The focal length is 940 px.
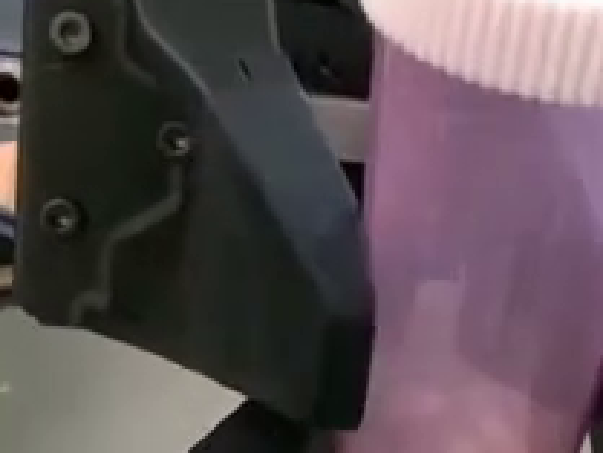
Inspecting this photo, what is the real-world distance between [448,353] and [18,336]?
1.835ft

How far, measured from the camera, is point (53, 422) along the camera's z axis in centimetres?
54.8

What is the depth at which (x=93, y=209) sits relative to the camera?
12.3 centimetres

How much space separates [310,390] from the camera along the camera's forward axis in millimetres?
80

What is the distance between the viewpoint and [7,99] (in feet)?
0.485

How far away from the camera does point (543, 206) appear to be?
6.8cm

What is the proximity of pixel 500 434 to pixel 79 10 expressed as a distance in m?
0.074

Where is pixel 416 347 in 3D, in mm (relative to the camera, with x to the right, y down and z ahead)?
(10, 11, 82)

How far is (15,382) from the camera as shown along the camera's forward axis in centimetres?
57.7

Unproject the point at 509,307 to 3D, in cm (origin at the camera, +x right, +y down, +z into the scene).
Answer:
(1.7, 0.7, 7.4)

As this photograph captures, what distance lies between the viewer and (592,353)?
78mm

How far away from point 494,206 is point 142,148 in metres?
0.060

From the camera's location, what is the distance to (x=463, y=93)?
0.211 feet

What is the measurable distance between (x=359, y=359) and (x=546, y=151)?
0.025 meters

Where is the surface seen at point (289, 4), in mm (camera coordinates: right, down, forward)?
(-1, -35, 152)

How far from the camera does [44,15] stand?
12.1 centimetres

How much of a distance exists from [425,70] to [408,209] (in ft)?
0.042
